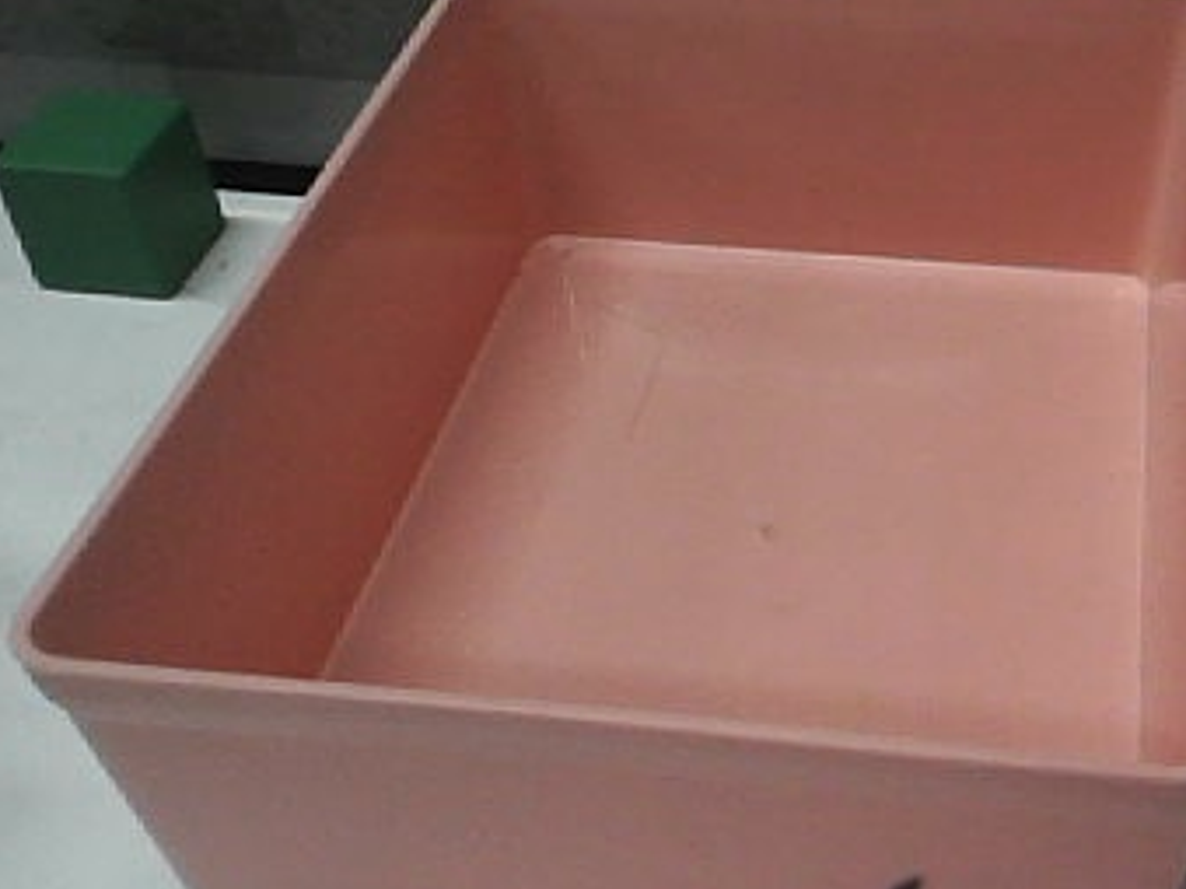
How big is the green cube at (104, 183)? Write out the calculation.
True span ≈ 7.3 cm
Endpoints: (73, 91), (142, 296)
Span in pixels = √((142 − 73)² + (296 − 91)²) = 216 px
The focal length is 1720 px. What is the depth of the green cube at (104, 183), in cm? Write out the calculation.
Distance = focal length × true span / span in pixels = 1720 × 7.3 / 216 = 58.1 cm
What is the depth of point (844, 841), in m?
0.339
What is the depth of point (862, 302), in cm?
58.4
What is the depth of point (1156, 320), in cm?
55.8
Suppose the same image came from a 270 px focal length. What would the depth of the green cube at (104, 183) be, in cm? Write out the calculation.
Distance = focal length × true span / span in pixels = 270 × 7.3 / 216 = 9.1 cm
